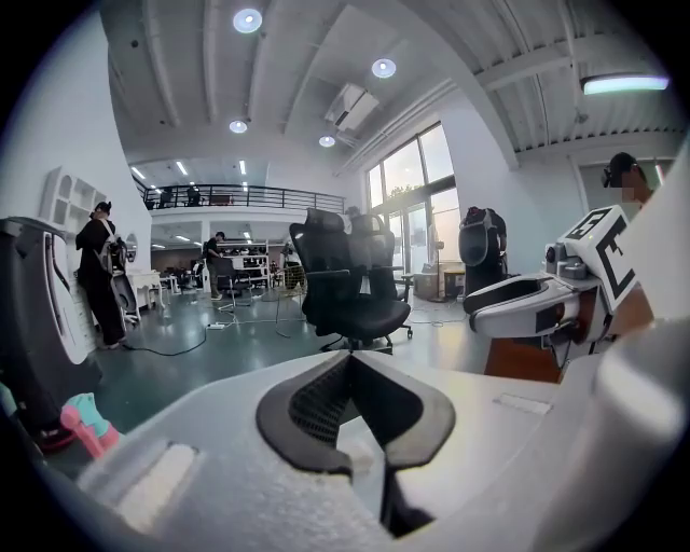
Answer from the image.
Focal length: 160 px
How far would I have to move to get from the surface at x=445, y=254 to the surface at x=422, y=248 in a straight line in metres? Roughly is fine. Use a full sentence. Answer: Between the surface at x=445, y=254 and the surface at x=422, y=248, the distance is 0.7 meters.
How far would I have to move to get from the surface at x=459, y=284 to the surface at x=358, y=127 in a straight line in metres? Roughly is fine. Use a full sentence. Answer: Between the surface at x=459, y=284 and the surface at x=358, y=127, the distance is 5.6 meters.
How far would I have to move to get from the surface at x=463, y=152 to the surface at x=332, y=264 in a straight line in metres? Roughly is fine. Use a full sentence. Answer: Between the surface at x=463, y=152 and the surface at x=332, y=264, the distance is 3.8 meters.
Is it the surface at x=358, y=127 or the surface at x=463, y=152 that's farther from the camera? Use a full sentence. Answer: Between the surface at x=463, y=152 and the surface at x=358, y=127, the one that lies farther from the camera is the surface at x=358, y=127.
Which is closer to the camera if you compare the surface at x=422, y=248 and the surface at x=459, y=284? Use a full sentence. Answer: Between the surface at x=422, y=248 and the surface at x=459, y=284, the one closer to the camera is the surface at x=459, y=284.
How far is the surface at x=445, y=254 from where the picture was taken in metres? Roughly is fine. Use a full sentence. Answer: The distance from the camera to the surface at x=445, y=254 is 3.6 meters.
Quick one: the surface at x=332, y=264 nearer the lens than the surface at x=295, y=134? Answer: yes
